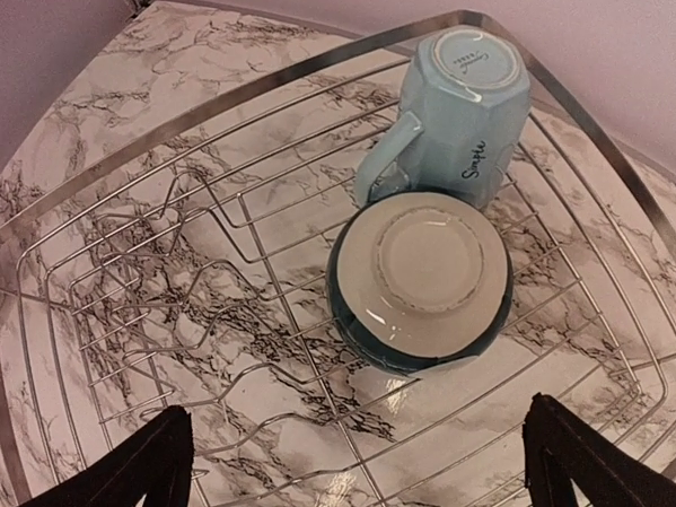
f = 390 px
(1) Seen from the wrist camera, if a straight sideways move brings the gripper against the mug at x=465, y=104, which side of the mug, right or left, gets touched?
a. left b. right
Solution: a
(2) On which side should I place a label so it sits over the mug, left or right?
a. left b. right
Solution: b
